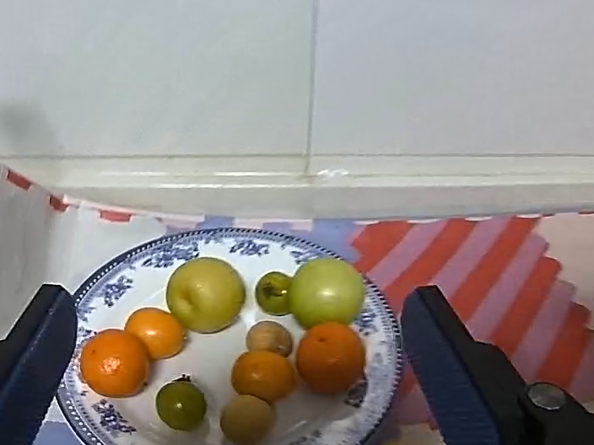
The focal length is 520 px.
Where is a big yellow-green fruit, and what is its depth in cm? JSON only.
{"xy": [204, 292], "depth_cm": 30.7}
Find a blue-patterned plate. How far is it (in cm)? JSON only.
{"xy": [317, 430], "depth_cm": 25.3}
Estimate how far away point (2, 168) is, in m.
0.324
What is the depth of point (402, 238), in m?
0.402
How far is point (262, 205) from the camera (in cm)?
41.3
